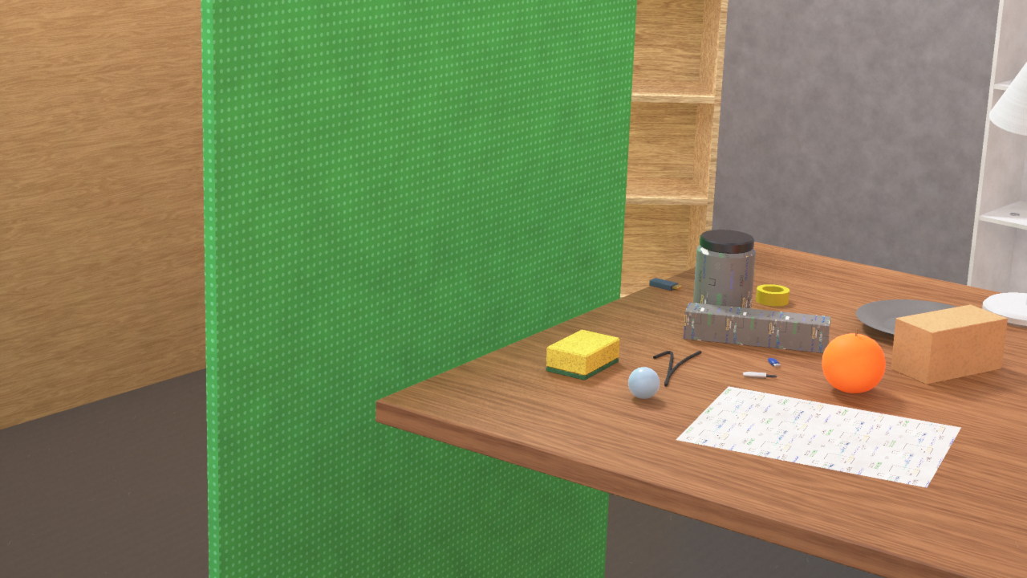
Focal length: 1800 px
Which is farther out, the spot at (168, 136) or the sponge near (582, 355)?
Measured from the camera, the farther of the spot at (168, 136) and the sponge near (582, 355) is the spot at (168, 136).
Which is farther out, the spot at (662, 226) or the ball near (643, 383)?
Measured from the camera, the farther of the spot at (662, 226) and the ball near (643, 383) is the spot at (662, 226).
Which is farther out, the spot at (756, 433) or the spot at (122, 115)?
Measured from the camera, the farther of the spot at (756, 433) and the spot at (122, 115) is the spot at (122, 115).
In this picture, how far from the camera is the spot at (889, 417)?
The camera is separated from the spot at (889, 417) by 7.3 ft.
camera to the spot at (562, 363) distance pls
The spot at (562, 363) has a depth from the camera of 7.7 ft.
